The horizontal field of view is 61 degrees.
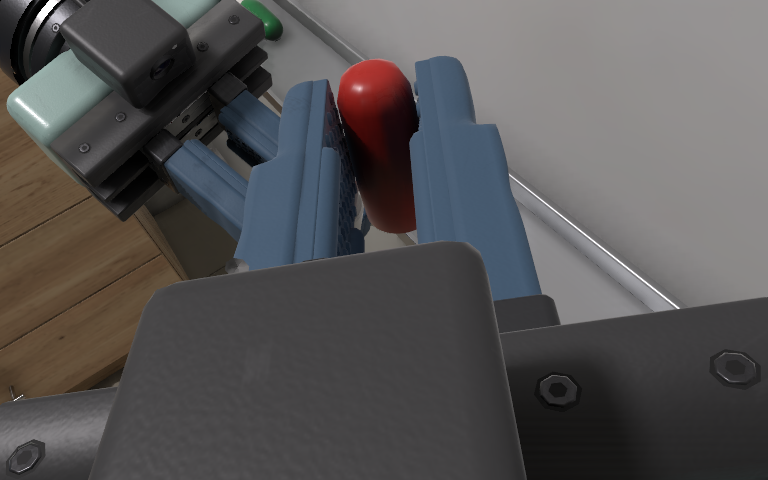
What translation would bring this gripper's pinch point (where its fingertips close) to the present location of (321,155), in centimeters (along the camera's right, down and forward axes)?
(-1.2, 1.2, -3.0)

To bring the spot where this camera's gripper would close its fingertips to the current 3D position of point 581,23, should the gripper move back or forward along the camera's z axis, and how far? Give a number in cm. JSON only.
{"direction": "forward", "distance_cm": 6.8}

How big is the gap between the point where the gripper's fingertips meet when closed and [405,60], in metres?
0.221

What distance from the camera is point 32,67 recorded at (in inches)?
10.30

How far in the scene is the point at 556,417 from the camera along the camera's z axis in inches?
2.60

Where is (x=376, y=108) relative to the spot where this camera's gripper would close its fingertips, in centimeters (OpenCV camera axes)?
(-0.1, 0.1, -1.9)

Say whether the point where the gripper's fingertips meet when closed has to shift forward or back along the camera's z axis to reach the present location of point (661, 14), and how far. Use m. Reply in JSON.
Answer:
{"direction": "forward", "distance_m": 0.036}

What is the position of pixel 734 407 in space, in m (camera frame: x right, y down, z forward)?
(0.034, 0.016, 0.063)

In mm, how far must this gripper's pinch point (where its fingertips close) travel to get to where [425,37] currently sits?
189

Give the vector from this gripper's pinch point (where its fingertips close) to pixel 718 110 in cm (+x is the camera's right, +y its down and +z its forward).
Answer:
(10.0, -1.0, 3.7)

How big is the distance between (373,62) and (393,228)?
43 mm

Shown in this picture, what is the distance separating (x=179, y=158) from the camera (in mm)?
255

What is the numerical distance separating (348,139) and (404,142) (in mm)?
13

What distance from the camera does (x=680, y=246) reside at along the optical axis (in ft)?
0.802

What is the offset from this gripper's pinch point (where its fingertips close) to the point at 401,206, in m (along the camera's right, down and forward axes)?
(0.005, 0.021, 0.002)

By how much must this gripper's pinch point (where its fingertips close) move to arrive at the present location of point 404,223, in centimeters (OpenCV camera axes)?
(0.5, 2.5, 0.7)

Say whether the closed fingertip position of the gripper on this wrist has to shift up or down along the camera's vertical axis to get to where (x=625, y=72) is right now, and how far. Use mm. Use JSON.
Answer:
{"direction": "up", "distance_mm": 27}

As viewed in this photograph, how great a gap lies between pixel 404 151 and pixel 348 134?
13mm

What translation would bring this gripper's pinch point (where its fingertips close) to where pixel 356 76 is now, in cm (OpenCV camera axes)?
(-0.6, -0.6, -1.7)

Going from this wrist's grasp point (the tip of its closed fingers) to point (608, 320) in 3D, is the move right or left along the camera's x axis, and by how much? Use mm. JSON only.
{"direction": "right", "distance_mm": 26}
